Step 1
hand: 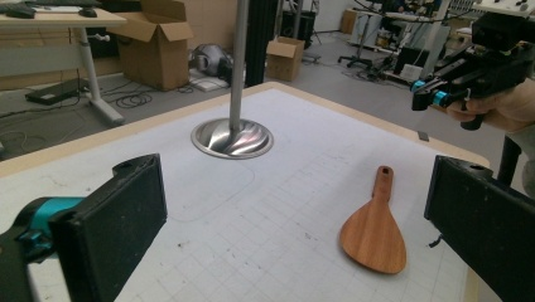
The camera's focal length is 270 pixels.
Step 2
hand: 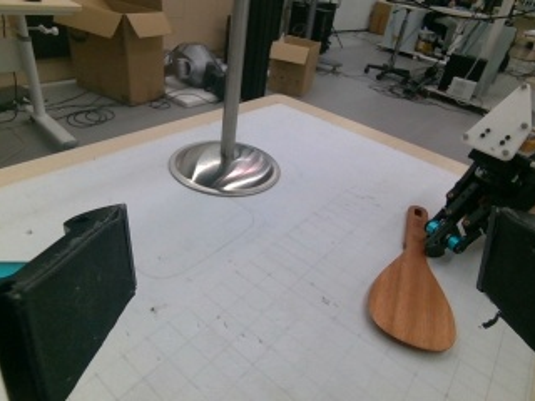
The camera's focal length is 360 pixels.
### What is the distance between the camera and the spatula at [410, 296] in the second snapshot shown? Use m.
roughly 0.33 metres

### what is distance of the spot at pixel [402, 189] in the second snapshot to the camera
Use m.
roughly 0.51 metres

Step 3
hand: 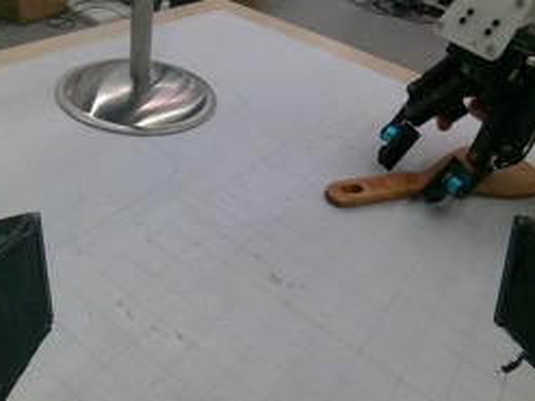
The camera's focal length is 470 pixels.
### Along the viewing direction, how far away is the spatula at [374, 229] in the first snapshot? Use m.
roughly 0.33 metres

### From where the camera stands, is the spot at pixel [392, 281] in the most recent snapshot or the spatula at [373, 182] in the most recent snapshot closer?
the spot at pixel [392, 281] in the most recent snapshot

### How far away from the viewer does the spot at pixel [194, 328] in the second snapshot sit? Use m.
roughly 0.28 metres

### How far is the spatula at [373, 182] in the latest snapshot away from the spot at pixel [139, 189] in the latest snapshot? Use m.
roughly 0.18 metres

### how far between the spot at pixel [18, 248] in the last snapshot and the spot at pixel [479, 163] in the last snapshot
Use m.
roughly 0.35 metres

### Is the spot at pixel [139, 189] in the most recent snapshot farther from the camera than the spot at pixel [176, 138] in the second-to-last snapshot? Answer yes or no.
no

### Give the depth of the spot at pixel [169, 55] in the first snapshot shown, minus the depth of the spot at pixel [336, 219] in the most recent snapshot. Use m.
1.84 metres

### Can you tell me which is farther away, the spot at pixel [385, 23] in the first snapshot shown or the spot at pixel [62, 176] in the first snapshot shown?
the spot at pixel [385, 23] in the first snapshot shown

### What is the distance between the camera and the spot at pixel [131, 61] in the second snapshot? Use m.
roughly 2.13 metres

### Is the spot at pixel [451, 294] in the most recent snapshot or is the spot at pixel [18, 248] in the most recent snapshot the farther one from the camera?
the spot at pixel [451, 294] in the most recent snapshot

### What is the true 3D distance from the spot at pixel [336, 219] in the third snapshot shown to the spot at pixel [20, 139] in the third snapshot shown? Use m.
roughly 0.25 metres

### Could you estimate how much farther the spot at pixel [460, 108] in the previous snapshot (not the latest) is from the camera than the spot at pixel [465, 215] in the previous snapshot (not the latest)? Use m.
roughly 2.86 metres

